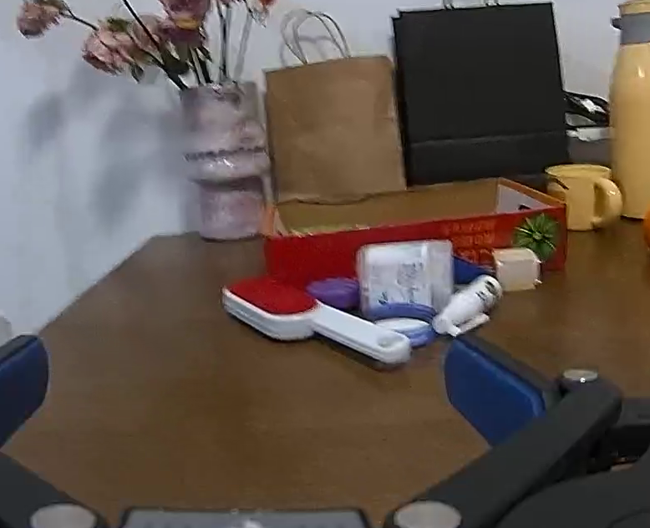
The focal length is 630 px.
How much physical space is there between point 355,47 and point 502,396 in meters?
0.948

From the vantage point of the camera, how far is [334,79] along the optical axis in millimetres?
944

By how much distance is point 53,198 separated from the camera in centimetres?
106.5

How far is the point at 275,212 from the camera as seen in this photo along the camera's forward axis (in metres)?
0.801

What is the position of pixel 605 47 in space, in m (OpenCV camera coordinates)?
(0.505, -0.362, 0.974)

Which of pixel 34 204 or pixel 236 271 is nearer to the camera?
pixel 236 271

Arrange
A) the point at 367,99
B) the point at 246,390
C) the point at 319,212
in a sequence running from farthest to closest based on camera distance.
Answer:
the point at 367,99
the point at 319,212
the point at 246,390

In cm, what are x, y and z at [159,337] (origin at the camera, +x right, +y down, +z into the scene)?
(-15.4, 7.2, 57.2)

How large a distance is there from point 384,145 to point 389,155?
17 mm

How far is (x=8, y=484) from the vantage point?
0.213 feet

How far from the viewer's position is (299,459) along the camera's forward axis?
1.188 feet

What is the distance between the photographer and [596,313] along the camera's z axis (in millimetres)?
527

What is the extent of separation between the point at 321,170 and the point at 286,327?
1.587 ft

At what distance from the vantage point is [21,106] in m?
1.021

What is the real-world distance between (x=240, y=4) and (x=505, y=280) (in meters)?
0.656

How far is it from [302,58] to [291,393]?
2.276 feet

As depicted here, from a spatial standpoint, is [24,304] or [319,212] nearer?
[319,212]

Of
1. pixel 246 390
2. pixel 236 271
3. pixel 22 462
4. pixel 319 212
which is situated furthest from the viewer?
pixel 319 212

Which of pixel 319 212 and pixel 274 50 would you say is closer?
pixel 319 212

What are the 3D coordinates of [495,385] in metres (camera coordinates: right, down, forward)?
(0.034, 0.025, 0.121)

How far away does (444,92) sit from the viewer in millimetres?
896

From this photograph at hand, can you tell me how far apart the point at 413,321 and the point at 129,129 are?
2.281 ft

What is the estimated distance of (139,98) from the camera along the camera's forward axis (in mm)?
1016
